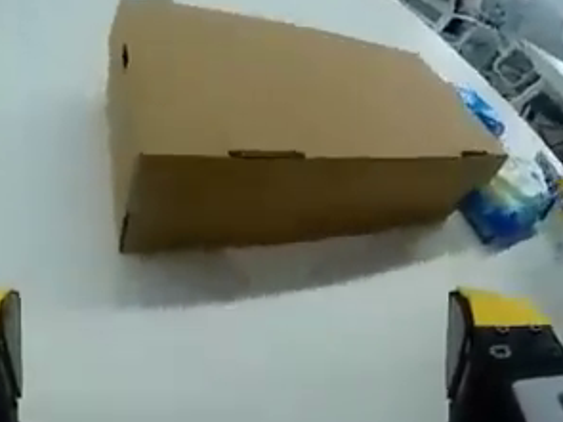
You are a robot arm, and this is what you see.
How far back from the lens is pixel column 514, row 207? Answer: The distance between the lens and pixel column 514, row 207 is 13.8 in.
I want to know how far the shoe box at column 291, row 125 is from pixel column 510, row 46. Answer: The direct distance between the shoe box at column 291, row 125 and pixel column 510, row 46 works out to 104.4 in.
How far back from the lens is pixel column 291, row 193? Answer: Pixel column 291, row 193 has a depth from the camera of 8.9 in.
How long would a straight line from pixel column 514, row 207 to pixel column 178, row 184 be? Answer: Taking depth into account, pixel column 514, row 207 and pixel column 178, row 184 are 12.7 in apart.
